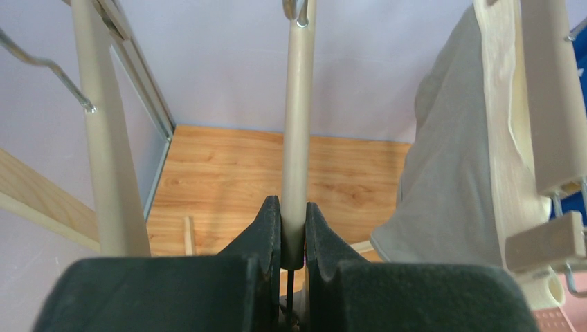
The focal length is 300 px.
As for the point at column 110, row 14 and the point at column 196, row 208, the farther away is the point at column 196, row 208.
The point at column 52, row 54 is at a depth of thirty-seven centimetres.
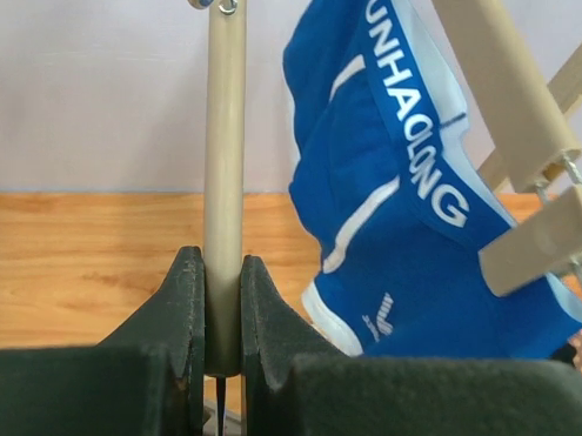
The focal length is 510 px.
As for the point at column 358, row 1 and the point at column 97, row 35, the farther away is the point at column 97, row 35.
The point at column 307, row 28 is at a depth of forty centimetres.
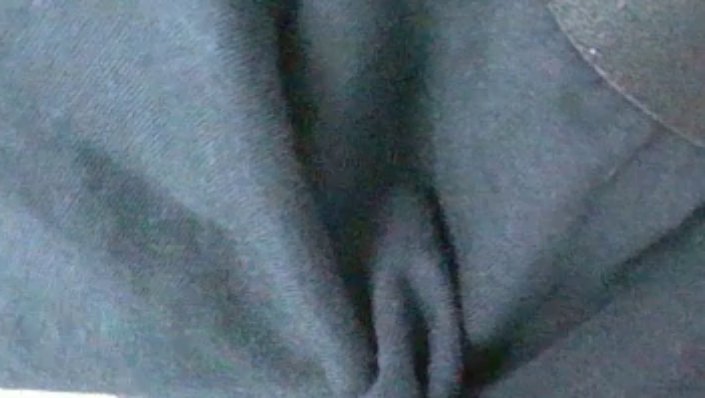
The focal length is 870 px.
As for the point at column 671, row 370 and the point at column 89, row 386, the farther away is the point at column 89, row 386.
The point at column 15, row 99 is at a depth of thirteen centimetres.
